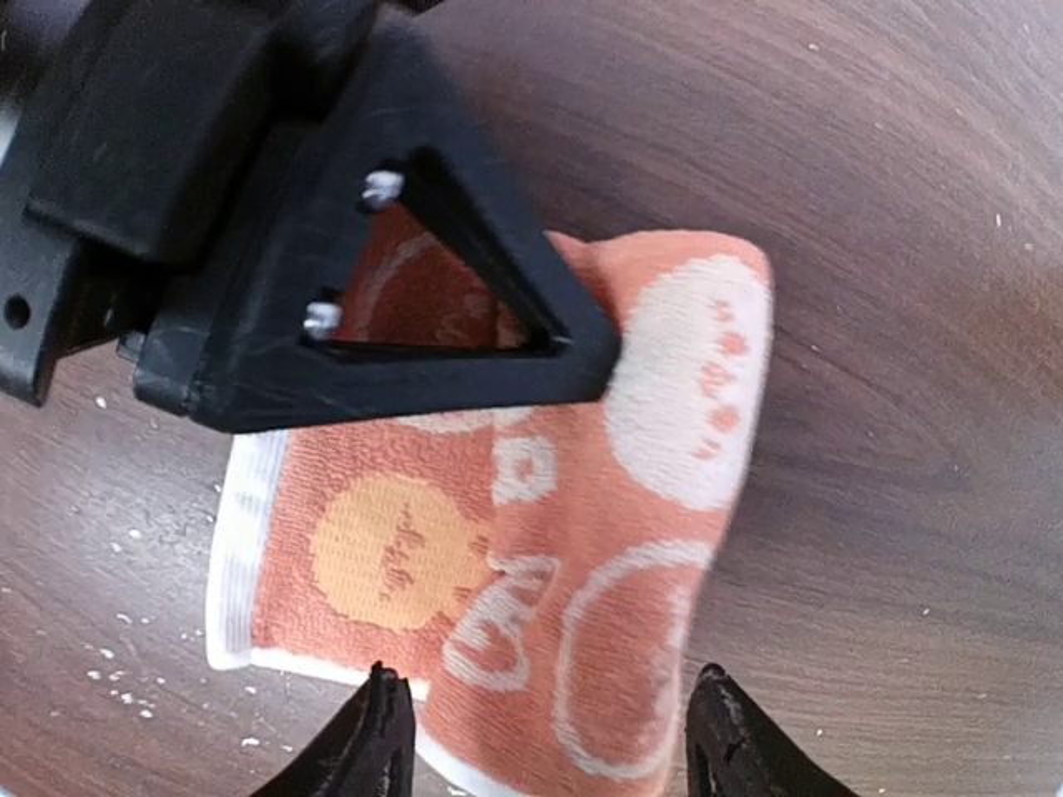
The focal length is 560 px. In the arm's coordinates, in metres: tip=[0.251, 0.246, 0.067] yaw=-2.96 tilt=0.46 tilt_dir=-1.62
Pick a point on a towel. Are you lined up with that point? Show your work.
Towel: pixel (510, 555)
Where the gripper would land: (542, 668)
Offset right in the picture ≈ -0.004 m
Offset up in the picture ≈ 0.019 m
Picture right, in the arm's axes = (cos(yaw), sin(yaw)) = (cos(-2.96), sin(-2.96)) = (-0.984, -0.181)
Picture up, in the arm's axes = (-sin(yaw), cos(yaw)) = (0.181, -0.984)
Move = offset right · picture right + offset up · picture up = -0.004 · (-0.984, -0.181) + 0.019 · (0.181, -0.984) = (0.007, -0.018) m
Goal = tip + move = (0.251, 0.246) + (0.007, -0.018) = (0.258, 0.228) m
Distance to move = √(0.007² + (-0.018)²) = 0.019 m
Lined up (within 0.02 m)? 0.019 < 0.02, so yes
